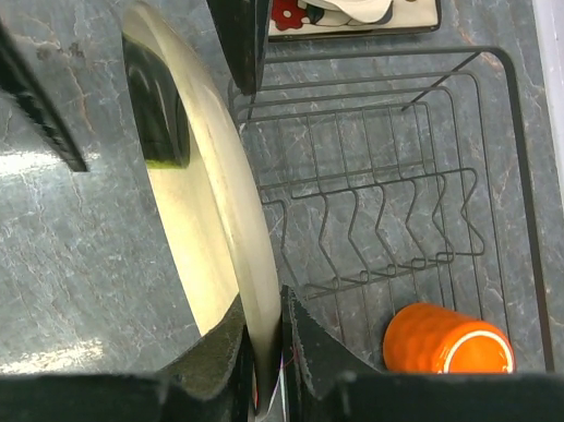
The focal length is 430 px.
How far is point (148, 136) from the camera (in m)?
0.202
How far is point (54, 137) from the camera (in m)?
0.120
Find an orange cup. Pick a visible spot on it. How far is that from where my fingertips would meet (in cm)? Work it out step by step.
Where the fingertips would meet: at (270, 298), depth ≈ 14.9 cm
Orange cup: at (429, 338), depth ≈ 37.1 cm
Forward = object depth - fingertip depth = 37.1 - 14.9 = 22.2 cm
Right of the fingertips ≈ 13.5 cm
Down from the fingertips ≈ 6.7 cm
Straight-line distance = √(forward² + right² + down²) = √(22.2² + 13.5² + 6.7²) = 26.8 cm
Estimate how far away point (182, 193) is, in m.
0.211
